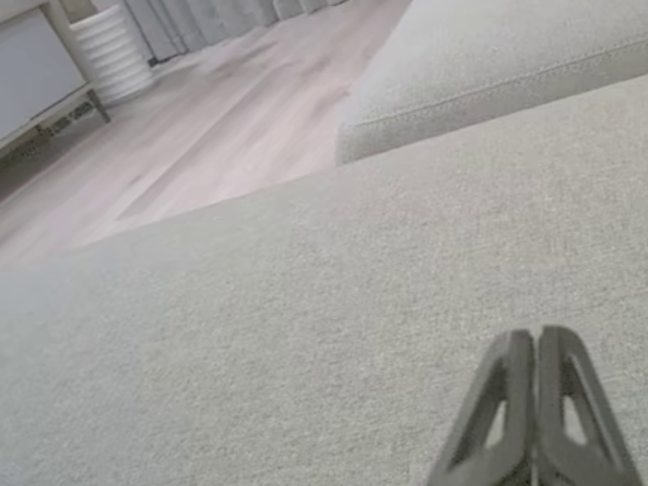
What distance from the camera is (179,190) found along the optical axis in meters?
2.079

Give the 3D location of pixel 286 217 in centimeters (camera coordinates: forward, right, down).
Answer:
(44.3, -2.0, -1.4)

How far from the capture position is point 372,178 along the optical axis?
1.469 feet

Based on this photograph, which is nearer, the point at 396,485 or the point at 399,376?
the point at 396,485

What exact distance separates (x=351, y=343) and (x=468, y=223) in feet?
0.271

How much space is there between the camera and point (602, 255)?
0.859ft

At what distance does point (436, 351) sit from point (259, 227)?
207 mm

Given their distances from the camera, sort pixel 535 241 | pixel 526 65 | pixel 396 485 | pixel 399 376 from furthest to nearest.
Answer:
pixel 526 65 > pixel 535 241 > pixel 399 376 > pixel 396 485

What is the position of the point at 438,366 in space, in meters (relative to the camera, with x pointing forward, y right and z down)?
(0.254, 0.038, 0.042)

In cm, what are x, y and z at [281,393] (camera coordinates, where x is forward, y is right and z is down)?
(28.5, -1.5, 5.6)

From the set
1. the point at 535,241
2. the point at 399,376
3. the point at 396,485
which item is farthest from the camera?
the point at 535,241

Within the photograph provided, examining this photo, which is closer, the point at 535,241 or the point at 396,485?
the point at 396,485

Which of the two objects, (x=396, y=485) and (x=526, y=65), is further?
(x=526, y=65)

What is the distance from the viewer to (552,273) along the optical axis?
10.54 inches

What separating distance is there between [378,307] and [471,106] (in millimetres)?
431

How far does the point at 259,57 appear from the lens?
3.361m

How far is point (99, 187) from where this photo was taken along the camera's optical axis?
244.4 centimetres

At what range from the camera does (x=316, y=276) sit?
352 millimetres

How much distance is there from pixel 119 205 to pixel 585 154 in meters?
1.951

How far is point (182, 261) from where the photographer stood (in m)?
0.453

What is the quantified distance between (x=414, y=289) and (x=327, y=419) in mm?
68

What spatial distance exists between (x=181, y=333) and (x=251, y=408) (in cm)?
9.0

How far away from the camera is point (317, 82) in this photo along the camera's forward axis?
2544 mm
